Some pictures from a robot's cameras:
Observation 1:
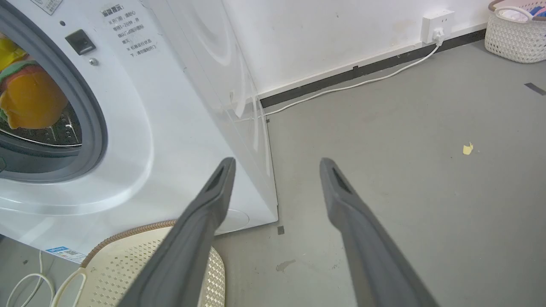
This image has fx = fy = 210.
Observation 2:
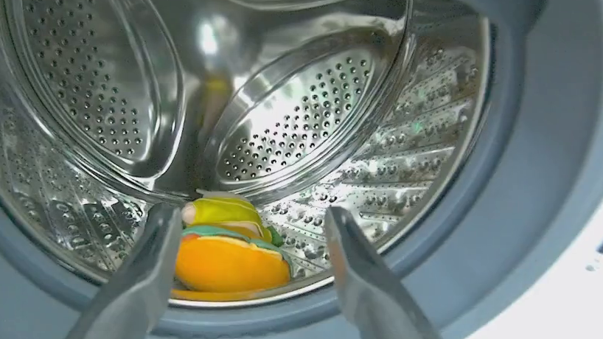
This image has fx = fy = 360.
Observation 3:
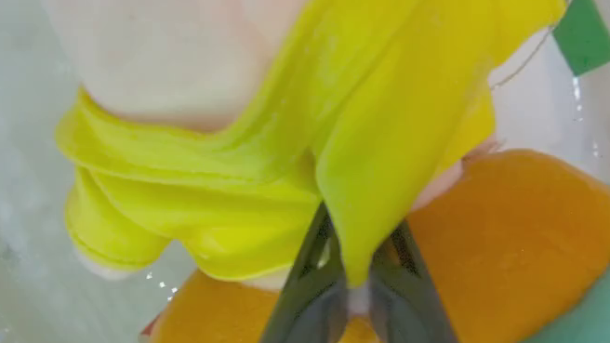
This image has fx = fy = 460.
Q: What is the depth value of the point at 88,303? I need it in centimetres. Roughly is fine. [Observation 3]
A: ~20 centimetres
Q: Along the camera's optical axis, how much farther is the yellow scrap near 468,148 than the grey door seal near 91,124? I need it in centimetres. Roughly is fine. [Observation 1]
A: ~22 centimetres
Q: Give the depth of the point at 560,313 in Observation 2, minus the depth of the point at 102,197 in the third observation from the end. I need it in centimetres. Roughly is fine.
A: -14 centimetres
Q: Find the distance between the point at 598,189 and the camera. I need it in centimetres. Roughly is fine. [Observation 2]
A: ~20 centimetres
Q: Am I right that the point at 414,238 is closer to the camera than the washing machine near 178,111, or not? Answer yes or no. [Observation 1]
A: no
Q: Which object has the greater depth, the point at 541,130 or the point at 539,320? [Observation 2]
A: the point at 539,320
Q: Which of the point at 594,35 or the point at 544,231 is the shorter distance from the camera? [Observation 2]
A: the point at 594,35
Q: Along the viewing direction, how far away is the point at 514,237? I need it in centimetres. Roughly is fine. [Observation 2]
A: ~23 centimetres
